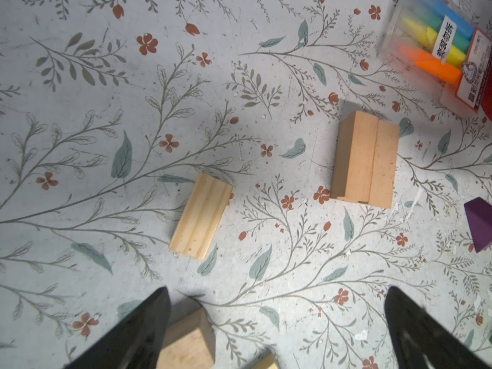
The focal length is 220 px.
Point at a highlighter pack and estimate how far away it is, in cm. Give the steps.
Location: (436, 46)
Edge pixels: (391, 15), (485, 83)
Size in pixels = √((485 − 391)² + (83 − 15)²) = 116 px
Real size ≈ 13.5 cm
Distance = focal length × real size ÷ size in pixels = 220 × 13.5 ÷ 116 = 25.6 cm
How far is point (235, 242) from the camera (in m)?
0.193
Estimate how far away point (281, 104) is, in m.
0.210
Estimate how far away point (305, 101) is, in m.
0.216
